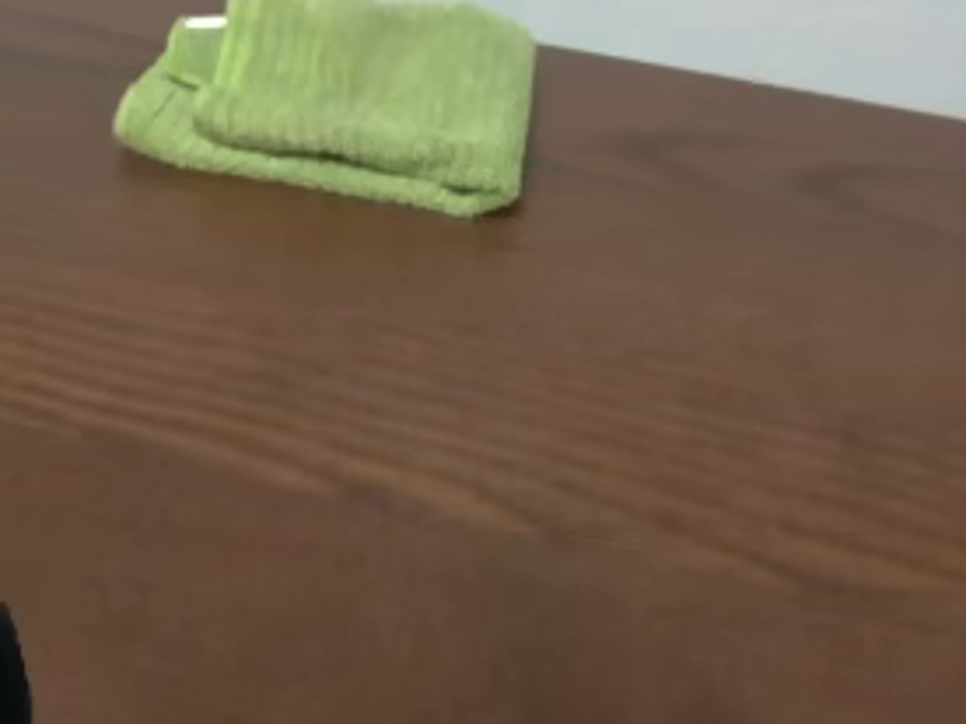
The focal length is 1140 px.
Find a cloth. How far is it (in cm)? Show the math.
Location: (355, 92)
Endpoints: (163, 56), (528, 122)
Apparent size = √((528 − 163)² + (122 − 56)²) = 371 px
Actual size ≈ 16.1 cm
Distance from the camera = focal length × actual size ÷ apparent size = 1140 × 16.1 ÷ 371 = 49.5 cm
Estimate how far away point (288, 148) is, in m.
0.467
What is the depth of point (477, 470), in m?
0.345
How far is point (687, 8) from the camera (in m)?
0.616
